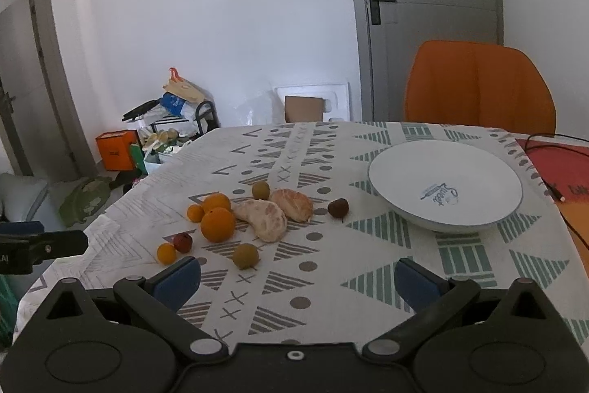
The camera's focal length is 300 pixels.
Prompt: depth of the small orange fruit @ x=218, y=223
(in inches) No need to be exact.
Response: Around 14 inches.

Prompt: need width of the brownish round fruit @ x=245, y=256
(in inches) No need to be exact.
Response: Around 1 inch.

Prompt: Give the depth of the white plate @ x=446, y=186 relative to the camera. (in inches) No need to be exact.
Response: Around 15 inches.

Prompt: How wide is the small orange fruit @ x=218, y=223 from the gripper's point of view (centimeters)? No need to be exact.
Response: Around 4 centimeters.

